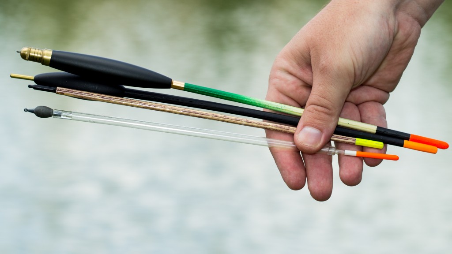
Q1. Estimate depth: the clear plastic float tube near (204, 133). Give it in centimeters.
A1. 44.0 centimeters

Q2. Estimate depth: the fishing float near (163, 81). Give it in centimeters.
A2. 42.4 centimeters

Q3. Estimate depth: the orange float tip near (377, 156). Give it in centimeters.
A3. 44.4 centimeters

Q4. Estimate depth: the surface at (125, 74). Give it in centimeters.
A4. 41.6 centimeters

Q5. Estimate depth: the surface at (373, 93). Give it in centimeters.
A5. 50.8 centimeters

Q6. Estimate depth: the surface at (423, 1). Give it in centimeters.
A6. 49.0 centimeters

